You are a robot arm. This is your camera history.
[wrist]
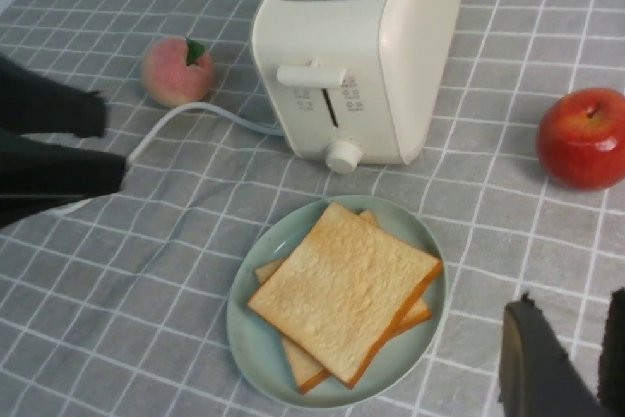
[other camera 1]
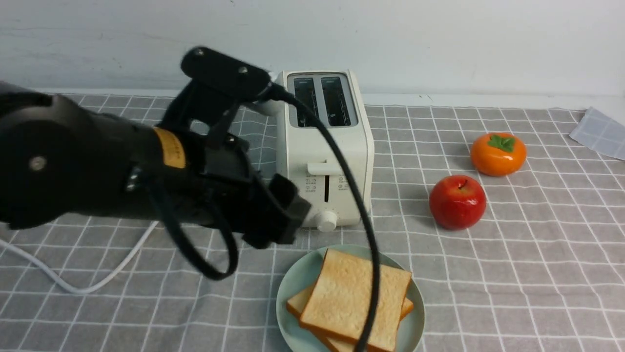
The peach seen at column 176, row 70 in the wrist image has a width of 0.079 metres.
